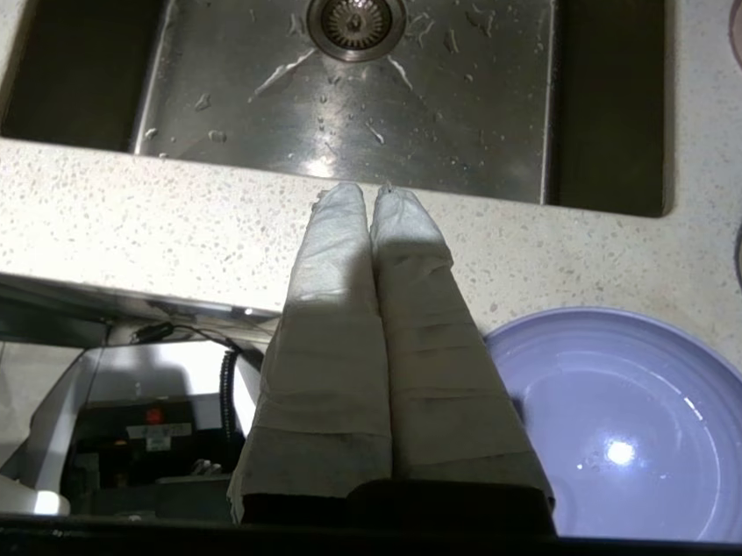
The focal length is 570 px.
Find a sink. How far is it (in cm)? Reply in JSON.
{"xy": [354, 56], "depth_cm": 68.9}
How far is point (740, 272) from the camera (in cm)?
37.3
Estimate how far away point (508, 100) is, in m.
0.663
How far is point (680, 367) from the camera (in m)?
0.329
